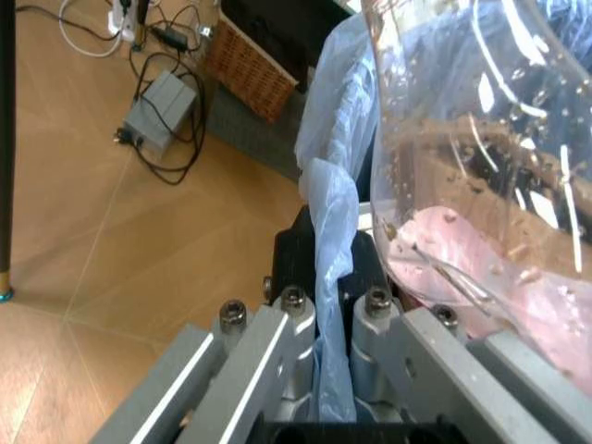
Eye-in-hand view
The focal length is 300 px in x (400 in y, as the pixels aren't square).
Question: What's the depth to the surface at column 292, row 198 in mm? Reply in plain English.
Answer: The surface at column 292, row 198 sits about 1203 mm away.

Question: What's the distance to the surface at column 29, row 371 from the camera position in mm? Reply in plain English.
Answer: Looks like 638 mm.

Question: Which object lies further away from the lens, the surface at column 101, row 203 or the surface at column 104, row 338? Reply in plain English.
Answer: I think the surface at column 101, row 203.

Question: What distance is there between the surface at column 85, row 328 and the surface at column 181, row 67 in mm? Reply in plain English.
Answer: It comes to 815 mm.

